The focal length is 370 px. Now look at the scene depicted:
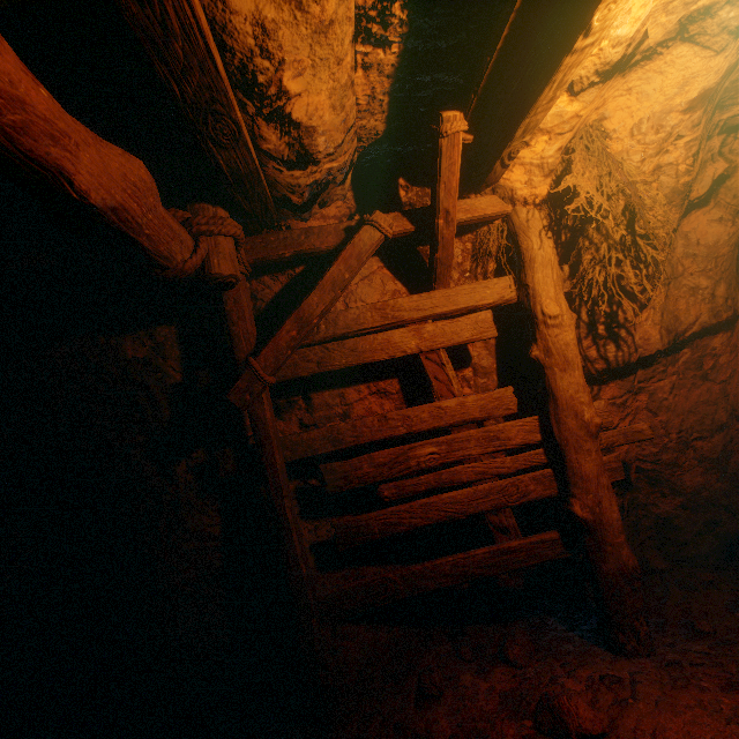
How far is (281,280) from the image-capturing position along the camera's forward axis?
346cm

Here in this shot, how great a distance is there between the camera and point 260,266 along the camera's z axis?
3.19m

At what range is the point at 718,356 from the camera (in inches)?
153

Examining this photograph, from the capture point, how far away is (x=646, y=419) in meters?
3.99

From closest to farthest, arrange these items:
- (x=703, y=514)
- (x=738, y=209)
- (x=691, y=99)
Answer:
(x=691, y=99) < (x=738, y=209) < (x=703, y=514)

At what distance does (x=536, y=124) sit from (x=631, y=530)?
13.7ft

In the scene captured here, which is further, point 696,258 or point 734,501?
point 734,501

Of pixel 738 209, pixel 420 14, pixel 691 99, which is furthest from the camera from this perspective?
pixel 738 209

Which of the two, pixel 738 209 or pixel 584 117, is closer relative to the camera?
pixel 584 117

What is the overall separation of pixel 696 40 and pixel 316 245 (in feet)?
9.70

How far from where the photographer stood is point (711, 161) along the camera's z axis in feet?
11.3

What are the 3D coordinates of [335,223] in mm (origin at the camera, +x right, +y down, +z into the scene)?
(-288, -1235, 3123)

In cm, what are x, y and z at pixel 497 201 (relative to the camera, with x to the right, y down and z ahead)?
(111, -146, 322)

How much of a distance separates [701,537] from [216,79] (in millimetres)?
5907

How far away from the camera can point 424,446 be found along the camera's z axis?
325 centimetres

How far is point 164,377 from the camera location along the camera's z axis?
3.31 metres

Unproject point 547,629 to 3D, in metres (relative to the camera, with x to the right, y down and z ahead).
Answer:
(1.73, 2.53, 3.59)

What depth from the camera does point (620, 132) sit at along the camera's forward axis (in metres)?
3.00

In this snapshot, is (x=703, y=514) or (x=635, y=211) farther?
(x=703, y=514)

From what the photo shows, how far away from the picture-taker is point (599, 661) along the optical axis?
2992 millimetres

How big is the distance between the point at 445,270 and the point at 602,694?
344cm

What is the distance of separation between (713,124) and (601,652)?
15.4 feet

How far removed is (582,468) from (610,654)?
1.56 meters
